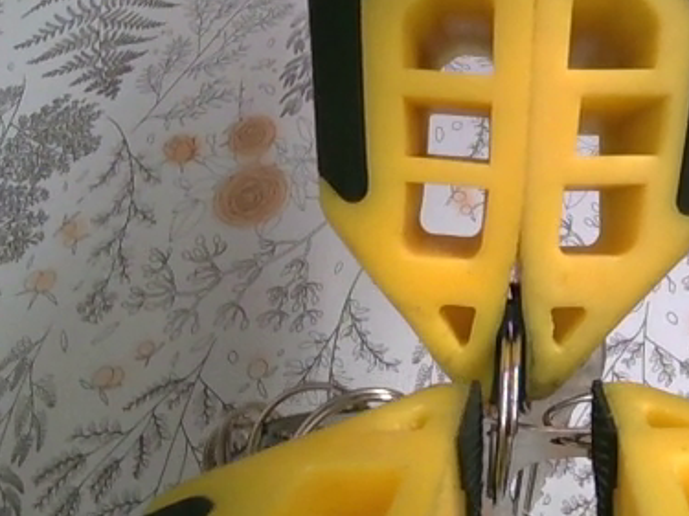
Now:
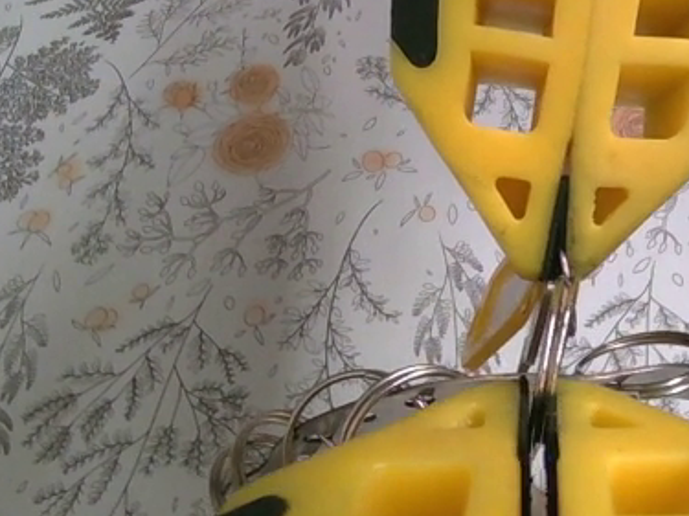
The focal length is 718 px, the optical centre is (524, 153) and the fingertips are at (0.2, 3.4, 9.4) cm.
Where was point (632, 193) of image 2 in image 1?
[590, 312]
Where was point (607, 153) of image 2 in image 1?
[558, 274]
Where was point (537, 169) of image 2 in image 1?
[482, 295]
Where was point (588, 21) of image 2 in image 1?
[526, 144]
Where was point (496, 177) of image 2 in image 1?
[440, 305]
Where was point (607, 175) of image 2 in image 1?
[560, 295]
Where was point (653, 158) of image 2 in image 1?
[607, 277]
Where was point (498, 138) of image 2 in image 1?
[440, 267]
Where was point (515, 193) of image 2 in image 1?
[459, 320]
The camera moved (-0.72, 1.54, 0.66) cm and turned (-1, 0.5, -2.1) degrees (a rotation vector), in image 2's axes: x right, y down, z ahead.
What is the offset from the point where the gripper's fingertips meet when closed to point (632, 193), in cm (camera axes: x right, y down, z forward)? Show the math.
Match in image 1: (590, 312)
Lens distortion: small
Corrected for the turn = (590, 312) rotated by (1, -0.5, 2.1) degrees = (578, 301)
Parallax in y = 301 − 193 = 108 px
Pixels from centre = 301 − 153 = 148 px
Depth = (focal length × move down − pixels from centre × move ahead) ÷ parallax = (718 × 1.54 − 148 × 0.66) ÷ 108 = (1105.72 − 97.68) ÷ 108 = 1008.04 ÷ 108 = 9.3 cm
Right of the camera = (x − centre x) × depth ÷ focal length = (632 − 524) × 9.3 ÷ 718 = 1.4 cm
Down from the camera = (y − centre y) × depth ÷ focal length = (193 − 153) × 9.3 ÷ 718 = 0.5 cm
From the fingertips = (right, down, depth) − fingertips = (1.4, 0.5, 9.3) − (0.2, 3.4, 9.4) = (1.2, -2.9, -0.1) cm
Is that point where the fingertips would close? no
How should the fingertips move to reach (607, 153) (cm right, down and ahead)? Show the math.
Match in image 1: (558, 274)
Lens distortion: small
Corrected for the turn = (558, 274) rotated by (1, -0.5, 2.1) degrees = (547, 262)
Parallax in y = 262 − 153 = 109 px
Pixels from centre = 262 − 153 = 109 px
Depth = (focal length × move down − pixels from centre × move ahead) ÷ parallax = (718 × 1.54 − 109 × 0.66) ÷ 109 = (1105.72 − 71.94) ÷ 109 = 1033.78 ÷ 109 = 9.5 cm
Right of the camera = (x − centre x) × depth ÷ focal length = (607 − 524) × 9.5 ÷ 718 = 1.1 cm
Down from the camera = (y − centre y) × depth ÷ focal length = (153 − 153) × 9.5 ÷ 718 = 0.0 cm
From the fingertips = (right, down, depth) − fingertips = (1.1, 0.0, 9.5) − (0.2, 3.4, 9.4) = (0.9, -3.4, 0.1) cm
Is that point where the fingertips would close? no
